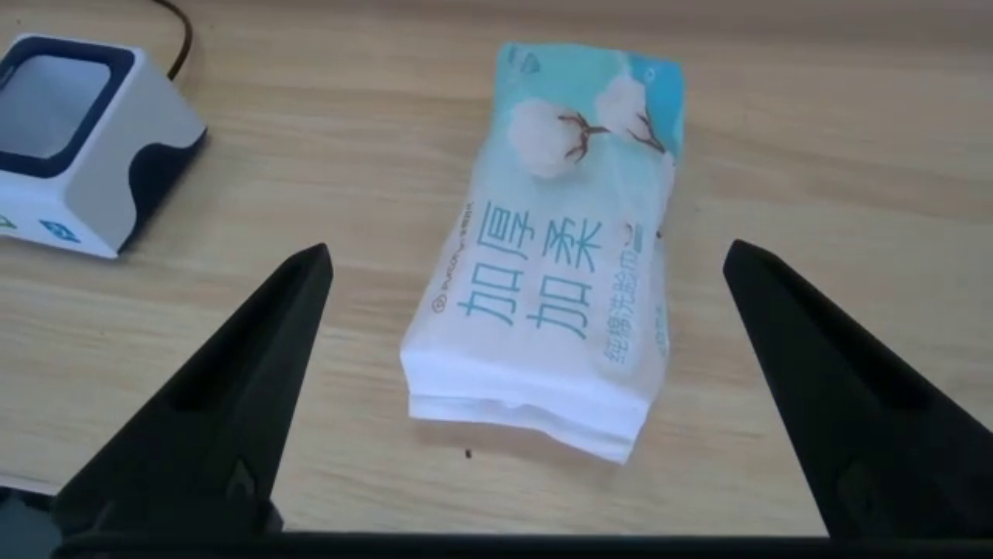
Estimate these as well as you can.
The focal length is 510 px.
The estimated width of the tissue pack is 10 centimetres.
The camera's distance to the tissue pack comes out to 20 centimetres.
